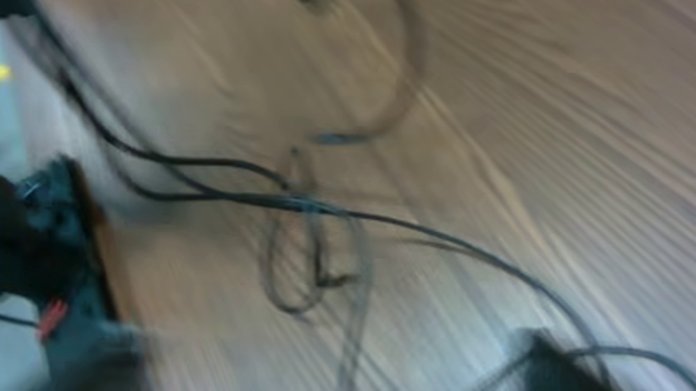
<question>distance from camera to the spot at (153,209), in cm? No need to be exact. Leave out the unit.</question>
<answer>56</answer>
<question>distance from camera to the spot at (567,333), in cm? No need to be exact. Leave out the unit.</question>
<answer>40</answer>
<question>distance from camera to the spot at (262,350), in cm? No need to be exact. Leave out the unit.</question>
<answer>47</answer>
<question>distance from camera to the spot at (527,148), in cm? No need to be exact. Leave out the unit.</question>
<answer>46</answer>
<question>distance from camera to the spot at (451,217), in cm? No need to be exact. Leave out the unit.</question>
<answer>46</answer>
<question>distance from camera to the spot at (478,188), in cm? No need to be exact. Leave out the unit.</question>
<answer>46</answer>
